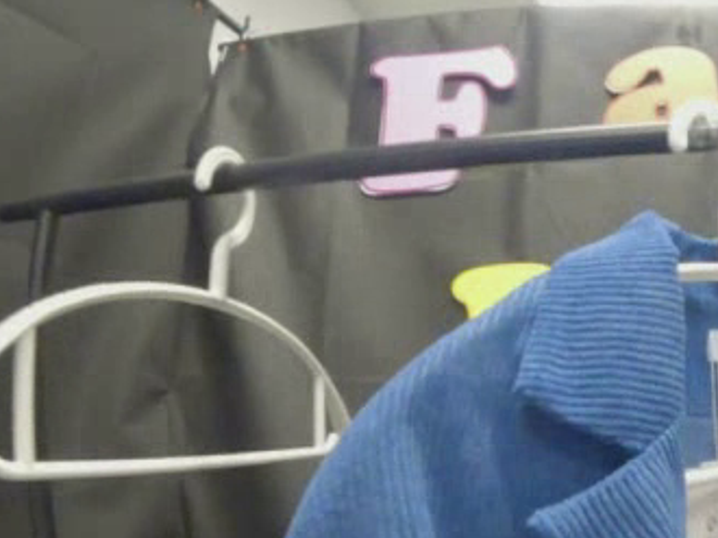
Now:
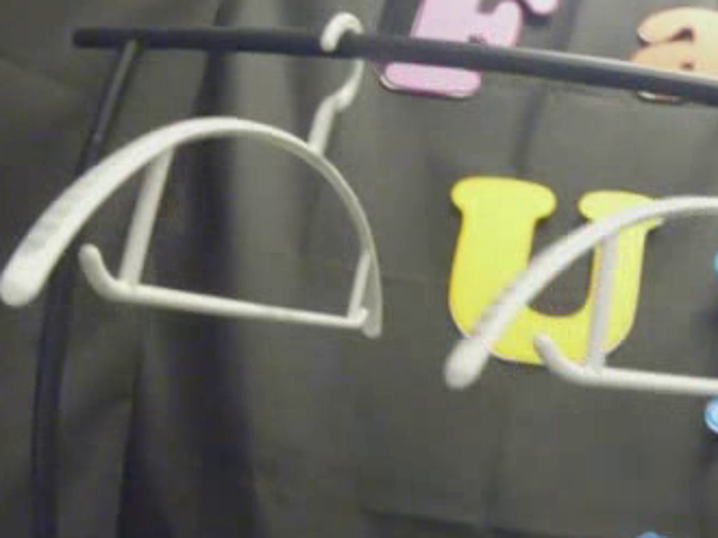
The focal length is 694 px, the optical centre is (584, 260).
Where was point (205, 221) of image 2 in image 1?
[217, 357]
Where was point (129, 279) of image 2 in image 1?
[24, 459]
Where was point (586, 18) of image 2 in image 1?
[548, 83]
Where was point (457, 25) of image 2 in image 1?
[422, 117]
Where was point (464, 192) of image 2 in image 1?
[464, 284]
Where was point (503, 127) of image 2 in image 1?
[493, 211]
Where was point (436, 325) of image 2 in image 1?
hidden
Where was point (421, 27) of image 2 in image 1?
[388, 126]
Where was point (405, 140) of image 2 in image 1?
[396, 244]
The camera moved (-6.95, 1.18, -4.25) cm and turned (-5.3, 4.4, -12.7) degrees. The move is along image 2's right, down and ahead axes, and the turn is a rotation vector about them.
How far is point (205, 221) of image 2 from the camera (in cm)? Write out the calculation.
Same point in image 1: (217, 357)
Lens distortion: too large to triangulate
Depth: about 102.1 cm
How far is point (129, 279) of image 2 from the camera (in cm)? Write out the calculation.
Same point in image 1: (24, 459)
Lens distortion: too large to triangulate
Depth: about 23.0 cm
